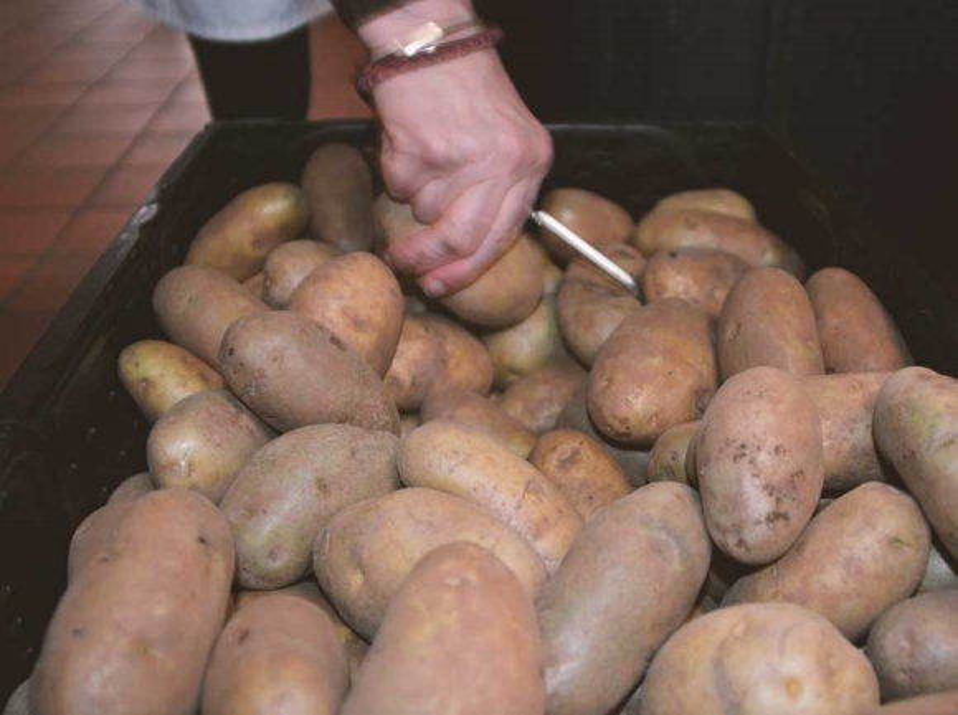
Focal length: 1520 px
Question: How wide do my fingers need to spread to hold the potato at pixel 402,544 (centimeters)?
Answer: 6.0 cm.

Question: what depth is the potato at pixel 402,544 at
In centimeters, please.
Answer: 59.6 cm.

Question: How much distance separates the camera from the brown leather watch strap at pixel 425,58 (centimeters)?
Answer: 74.0 cm.

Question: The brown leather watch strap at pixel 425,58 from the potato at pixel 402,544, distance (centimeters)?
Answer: 26.2 cm.

